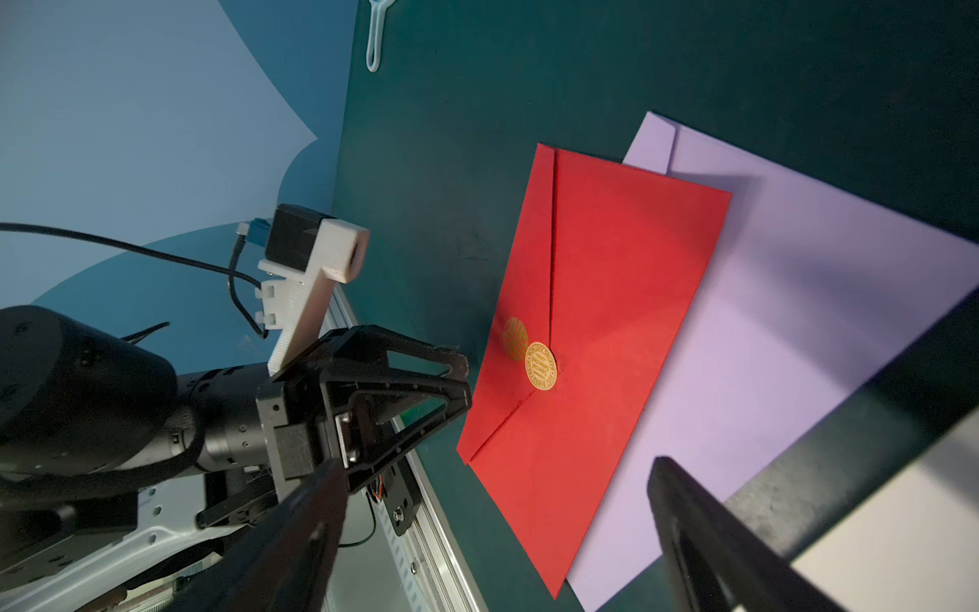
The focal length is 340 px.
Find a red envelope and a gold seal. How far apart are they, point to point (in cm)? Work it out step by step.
Red envelope: pixel (610, 317), depth: about 17.0 cm
Gold seal: pixel (541, 365), depth: about 20.6 cm
Offset in the image plane: about 4.1 cm
Depth offset = 20.6 - 17.0 = 3.6 cm
Total distance = sqrt(offset in the image plane^2 + depth offset^2) = sqrt(4.1^2 + 3.6^2) = 5.5 cm
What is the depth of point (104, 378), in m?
0.15
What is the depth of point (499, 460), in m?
0.24
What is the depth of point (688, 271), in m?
0.14
